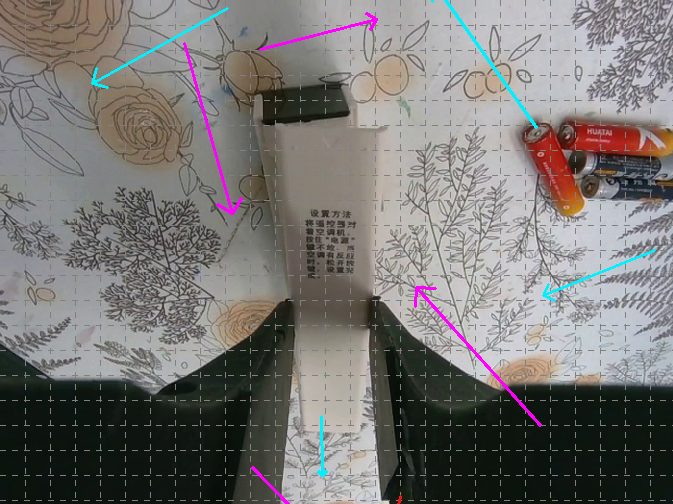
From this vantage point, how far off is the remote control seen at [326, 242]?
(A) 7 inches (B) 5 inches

(B) 5 inches

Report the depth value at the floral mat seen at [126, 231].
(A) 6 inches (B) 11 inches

(A) 6 inches

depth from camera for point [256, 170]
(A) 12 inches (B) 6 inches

(B) 6 inches

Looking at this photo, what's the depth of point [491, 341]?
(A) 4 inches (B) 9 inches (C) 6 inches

(B) 9 inches

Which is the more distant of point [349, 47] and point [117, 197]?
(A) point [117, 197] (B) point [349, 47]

(A) point [117, 197]

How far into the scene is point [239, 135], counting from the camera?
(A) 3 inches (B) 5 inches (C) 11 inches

(B) 5 inches

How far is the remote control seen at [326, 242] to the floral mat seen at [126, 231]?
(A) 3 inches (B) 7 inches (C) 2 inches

(A) 3 inches

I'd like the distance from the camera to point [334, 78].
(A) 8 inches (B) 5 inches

(B) 5 inches

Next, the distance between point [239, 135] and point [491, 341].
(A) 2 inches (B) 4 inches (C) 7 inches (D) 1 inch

(C) 7 inches

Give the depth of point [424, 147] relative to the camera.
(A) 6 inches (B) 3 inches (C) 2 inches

(A) 6 inches

